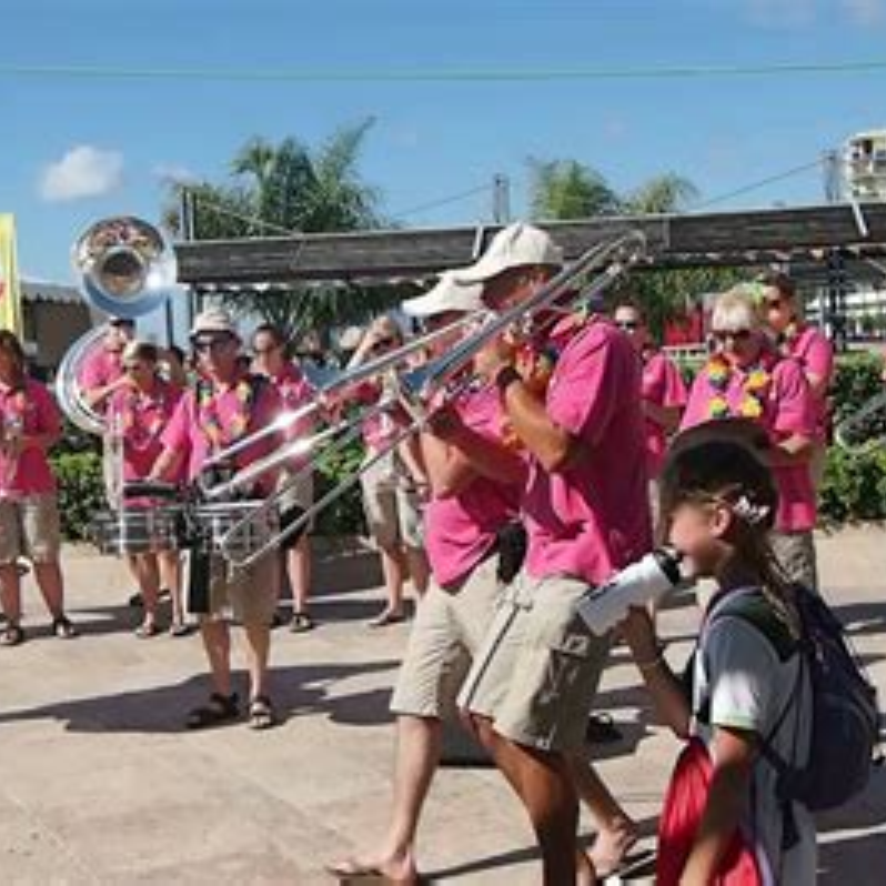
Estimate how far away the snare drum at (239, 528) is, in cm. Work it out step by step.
Edges: (194, 534), (277, 534)
Physical size ≈ 31.5 cm
Size in the image = 277 - 194 = 83 px
Focal length ≈ 1570 px
Depth = focal length × physical size / size in the image = 1570 × 31.5 / 83 = 595.8 cm
